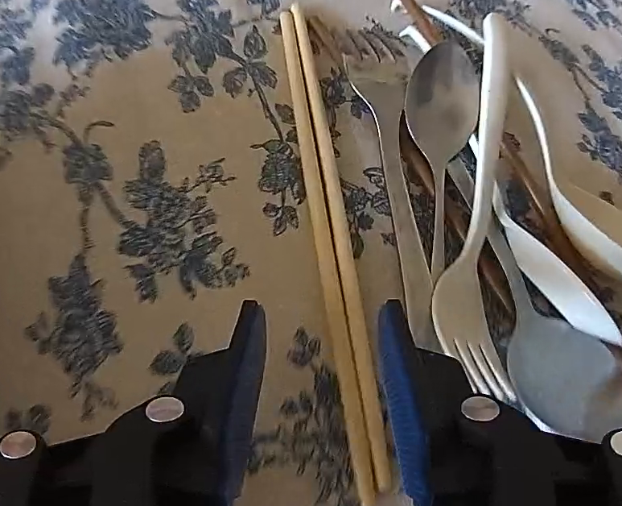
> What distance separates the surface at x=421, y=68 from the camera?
Approx. 16.9 centimetres.
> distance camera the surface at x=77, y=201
Approx. 15.8 centimetres.
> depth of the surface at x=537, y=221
Approx. 17.7 centimetres.
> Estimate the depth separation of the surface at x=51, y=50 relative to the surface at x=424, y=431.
Approx. 10.2 centimetres.
